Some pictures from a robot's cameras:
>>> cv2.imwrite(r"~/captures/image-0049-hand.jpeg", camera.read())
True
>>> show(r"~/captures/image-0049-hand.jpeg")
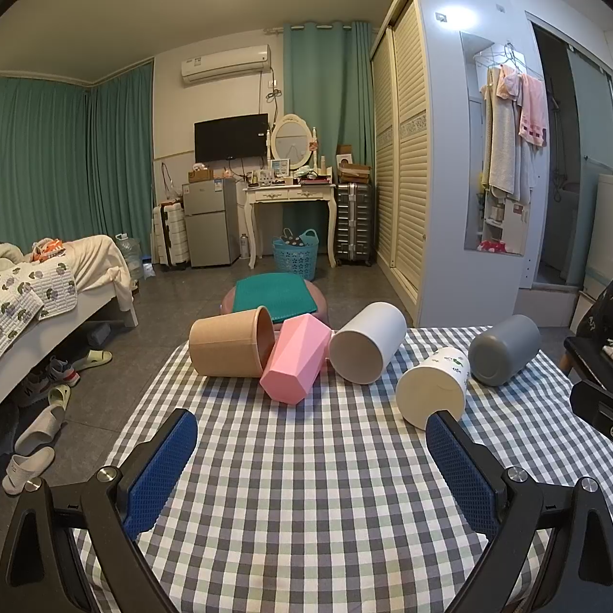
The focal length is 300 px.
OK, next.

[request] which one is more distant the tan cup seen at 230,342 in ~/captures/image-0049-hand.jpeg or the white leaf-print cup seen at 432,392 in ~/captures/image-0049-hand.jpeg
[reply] tan cup
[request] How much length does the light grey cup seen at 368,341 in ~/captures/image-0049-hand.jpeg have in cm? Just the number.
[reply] 11.2
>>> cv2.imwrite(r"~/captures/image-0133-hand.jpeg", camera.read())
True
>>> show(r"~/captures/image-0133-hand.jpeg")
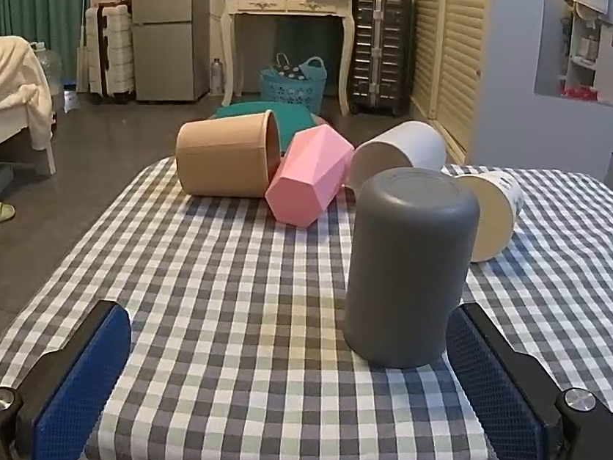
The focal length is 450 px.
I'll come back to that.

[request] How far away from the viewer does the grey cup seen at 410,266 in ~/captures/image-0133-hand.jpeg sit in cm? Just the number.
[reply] 21.8
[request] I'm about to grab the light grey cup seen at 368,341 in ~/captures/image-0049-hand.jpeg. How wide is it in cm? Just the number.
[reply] 6.6
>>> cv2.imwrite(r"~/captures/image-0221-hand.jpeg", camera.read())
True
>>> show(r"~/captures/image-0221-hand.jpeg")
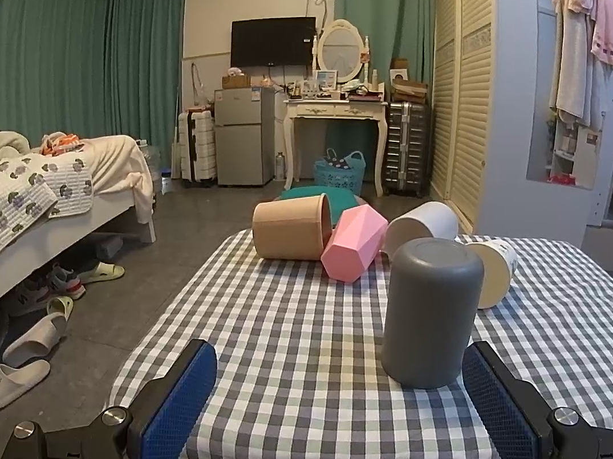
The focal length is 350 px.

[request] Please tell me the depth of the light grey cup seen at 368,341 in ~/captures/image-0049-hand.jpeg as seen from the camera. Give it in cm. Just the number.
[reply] 31.3
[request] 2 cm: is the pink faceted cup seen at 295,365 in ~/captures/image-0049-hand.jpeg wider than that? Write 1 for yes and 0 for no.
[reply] 1
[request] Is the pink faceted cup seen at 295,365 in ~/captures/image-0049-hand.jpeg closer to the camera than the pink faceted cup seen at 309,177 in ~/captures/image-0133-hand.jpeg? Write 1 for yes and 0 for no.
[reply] 1
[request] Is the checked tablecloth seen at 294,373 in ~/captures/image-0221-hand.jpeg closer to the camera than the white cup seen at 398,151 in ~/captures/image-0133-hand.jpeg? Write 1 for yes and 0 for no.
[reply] 1
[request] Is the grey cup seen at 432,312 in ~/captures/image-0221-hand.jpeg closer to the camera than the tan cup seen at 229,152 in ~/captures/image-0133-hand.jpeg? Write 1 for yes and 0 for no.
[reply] 1
